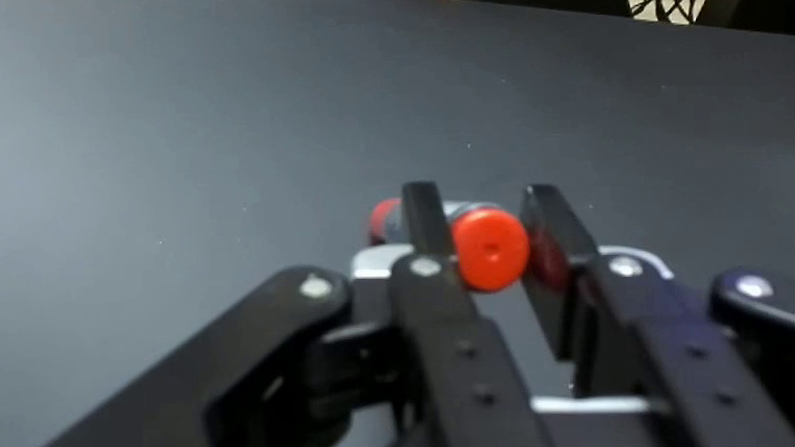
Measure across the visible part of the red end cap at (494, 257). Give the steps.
Physical span ≈ 1.6 cm
Endpoints: (484, 207), (501, 288)
Apparent span = √((501 - 484)² + (288 - 207)²) = 83 px
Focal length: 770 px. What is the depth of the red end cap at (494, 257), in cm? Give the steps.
Depth = focal length · physical span / apparent span = 770 · 1.6 / 83 = 14.8 cm
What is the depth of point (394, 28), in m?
0.38
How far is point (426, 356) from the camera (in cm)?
9.6
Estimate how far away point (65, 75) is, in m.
0.34
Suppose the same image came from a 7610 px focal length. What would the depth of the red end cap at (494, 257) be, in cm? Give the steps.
Depth = focal length · physical span / apparent span = 7610 · 1.6 / 83 = 146.7 cm
